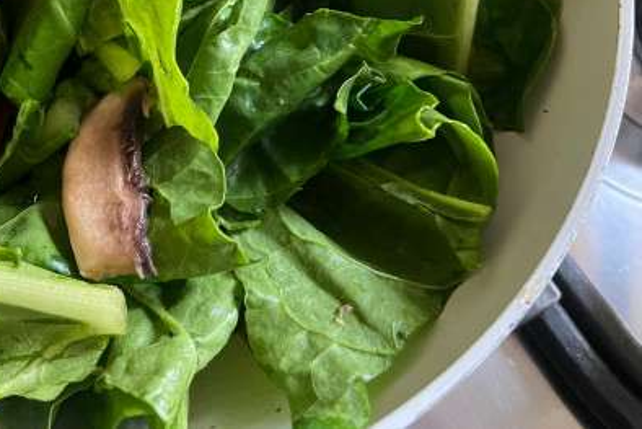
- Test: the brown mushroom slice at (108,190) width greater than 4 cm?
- nope
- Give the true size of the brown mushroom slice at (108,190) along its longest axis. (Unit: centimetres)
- 4.8 cm
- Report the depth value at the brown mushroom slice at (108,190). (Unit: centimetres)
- 40.2 cm
